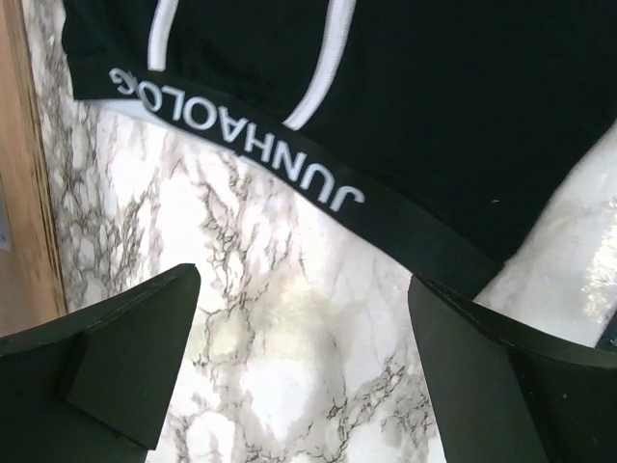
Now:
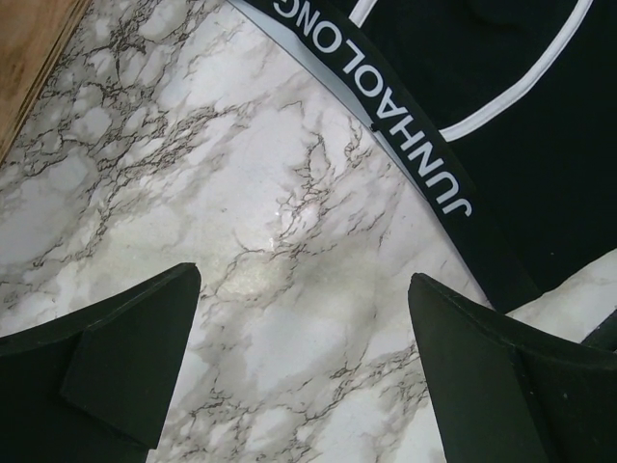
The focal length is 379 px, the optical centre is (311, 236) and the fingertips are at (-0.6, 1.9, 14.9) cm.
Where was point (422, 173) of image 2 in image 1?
[293, 176]
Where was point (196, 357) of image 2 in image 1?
[222, 417]
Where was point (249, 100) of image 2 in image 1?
[150, 181]
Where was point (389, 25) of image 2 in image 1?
[189, 45]
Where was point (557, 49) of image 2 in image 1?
out of view
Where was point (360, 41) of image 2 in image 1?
[173, 82]
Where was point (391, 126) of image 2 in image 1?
[244, 144]
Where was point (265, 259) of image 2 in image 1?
[225, 318]
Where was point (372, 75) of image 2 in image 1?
[199, 106]
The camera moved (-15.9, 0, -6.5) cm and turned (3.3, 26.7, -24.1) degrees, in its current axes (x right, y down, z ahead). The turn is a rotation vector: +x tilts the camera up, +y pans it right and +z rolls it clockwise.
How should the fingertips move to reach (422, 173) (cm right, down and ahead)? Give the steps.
Match in image 1: (293, 176)
Lens distortion: small
With the camera's turn undone = (293, 176) rotated by (-3.3, -26.7, 24.1) degrees = (131, 149)
Disparity in x = 131 - 422 = -291 px
Pixels from centre = 131 - 311 = -180 px
Depth = (focal length · move right - pixels from centre · move ahead) / disparity = (379 · (-15.9) - (-180) · (-6.5)) / (-291) = (-6026.1 - 1170) / (-291) = -7196.1 / (-291) = 24.7 cm
Right of the camera = (x - centre x) · depth / focal length = (422 - 311) · 24.7 / 379 = 7.2 cm
Down from the camera = (y - centre y) · depth / focal length = (173 - 236) · 24.7 / 379 = -4.1 cm
Offset = (right, down, depth) - fingertips = (7.2, -4.1, 24.7) - (-0.6, 1.9, 14.9) = (7.8, -6.0, 9.8) cm
Is that point where the fingertips would close? no
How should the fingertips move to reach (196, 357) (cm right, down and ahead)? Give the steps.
Match in image 1: (222, 417)
Lens distortion: small
With the camera's turn undone = (222, 417) rotated by (-3.3, -26.7, 24.1) degrees = (-119, 393)
Disparity in x = -119 - 196 = -315 px
Pixels from centre = -119 - 311 = -430 px
Depth = (focal length · move right - pixels from centre · move ahead) / disparity = (379 · (-15.9) - (-430) · (-6.5)) / (-315) = (-6026.1 - 2795) / (-315) = -8821.1 / (-315) = 28.0 cm
Right of the camera = (x - centre x) · depth / focal length = (196 - 311) · 28.0 / 379 = -8.5 cm
Down from the camera = (y - centre y) · depth / focal length = (357 - 236) · 28.0 / 379 = 8.9 cm
Offset = (right, down, depth) - fingertips = (-8.5, 8.9, 28.0) - (-0.6, 1.9, 14.9) = (-7.9, 7.0, 13.1) cm
Is that point where the fingertips would close? no
